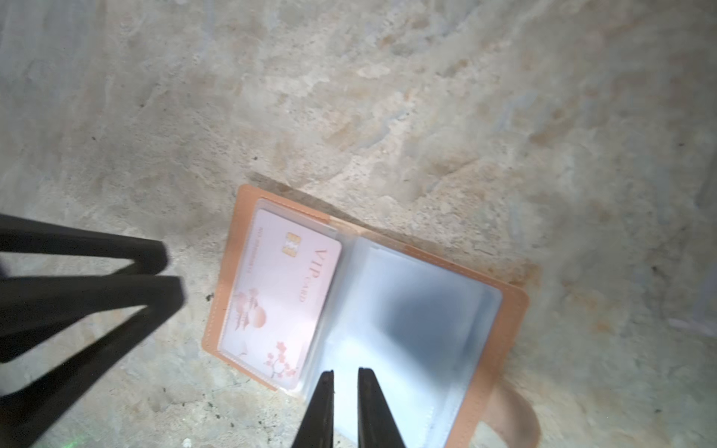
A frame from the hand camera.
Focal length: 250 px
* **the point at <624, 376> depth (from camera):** 106 millimeters
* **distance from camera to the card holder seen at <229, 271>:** 168 millimeters
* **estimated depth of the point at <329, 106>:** 145 millimeters
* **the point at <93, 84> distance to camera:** 206 millimeters
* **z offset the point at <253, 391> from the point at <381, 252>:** 30 millimeters
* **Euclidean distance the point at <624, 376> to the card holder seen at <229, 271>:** 208 millimeters
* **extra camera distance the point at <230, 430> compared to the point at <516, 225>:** 53 millimeters
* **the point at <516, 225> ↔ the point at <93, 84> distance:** 320 millimeters
